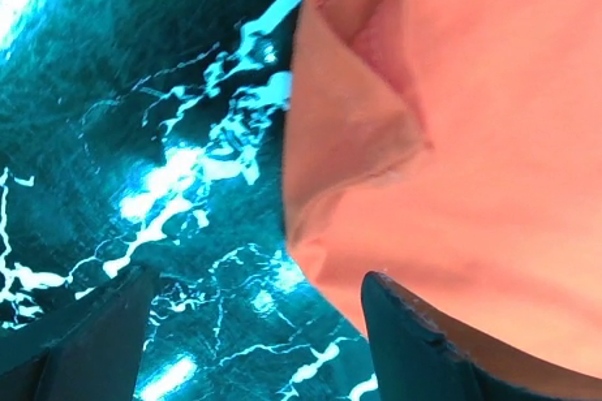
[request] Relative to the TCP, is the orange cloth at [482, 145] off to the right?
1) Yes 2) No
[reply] 1
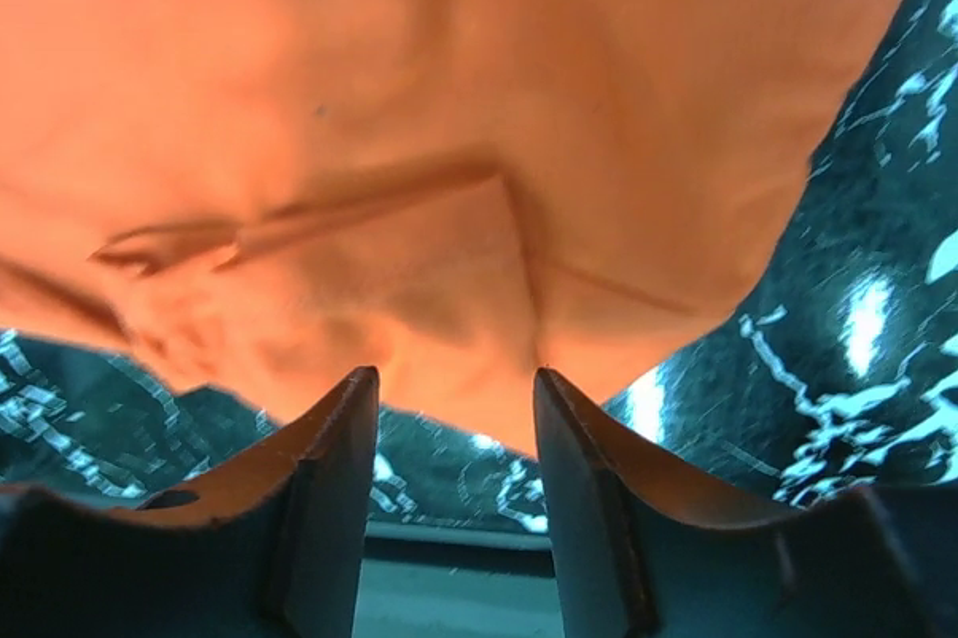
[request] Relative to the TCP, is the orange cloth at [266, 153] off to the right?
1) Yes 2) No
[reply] 2
